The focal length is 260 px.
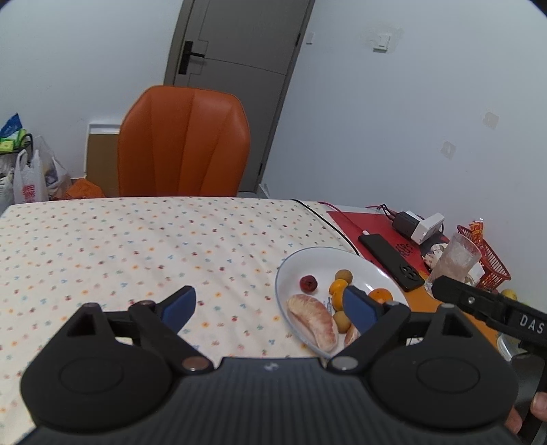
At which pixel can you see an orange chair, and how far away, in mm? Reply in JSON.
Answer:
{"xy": [183, 144], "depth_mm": 884}

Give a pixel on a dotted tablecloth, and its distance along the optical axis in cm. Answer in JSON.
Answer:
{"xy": [137, 240], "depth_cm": 35.5}

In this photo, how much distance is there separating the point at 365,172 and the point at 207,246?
0.937 meters

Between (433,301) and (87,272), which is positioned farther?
(433,301)

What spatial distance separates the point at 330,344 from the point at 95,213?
42.3 cm

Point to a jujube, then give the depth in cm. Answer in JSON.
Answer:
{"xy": [308, 283], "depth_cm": 34.9}

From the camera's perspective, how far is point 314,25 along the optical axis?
1351 millimetres

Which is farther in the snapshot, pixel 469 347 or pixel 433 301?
pixel 433 301

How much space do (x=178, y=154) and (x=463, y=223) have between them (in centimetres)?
105.5

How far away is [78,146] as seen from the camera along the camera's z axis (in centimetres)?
136.2

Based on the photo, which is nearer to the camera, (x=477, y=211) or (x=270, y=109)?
(x=477, y=211)

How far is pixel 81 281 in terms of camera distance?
26.0 cm

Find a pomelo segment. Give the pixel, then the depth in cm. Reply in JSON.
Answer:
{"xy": [313, 317], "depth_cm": 29.2}

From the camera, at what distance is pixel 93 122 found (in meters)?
1.325

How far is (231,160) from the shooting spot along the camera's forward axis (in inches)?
34.71

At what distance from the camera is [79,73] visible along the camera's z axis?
1.074 metres

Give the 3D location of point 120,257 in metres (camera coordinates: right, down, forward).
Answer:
(-0.213, 0.042, 0.315)

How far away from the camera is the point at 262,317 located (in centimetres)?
30.8

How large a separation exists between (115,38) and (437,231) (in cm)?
198.3

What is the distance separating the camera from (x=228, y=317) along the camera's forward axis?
294mm

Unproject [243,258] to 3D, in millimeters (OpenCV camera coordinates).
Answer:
(-41, 46, 385)
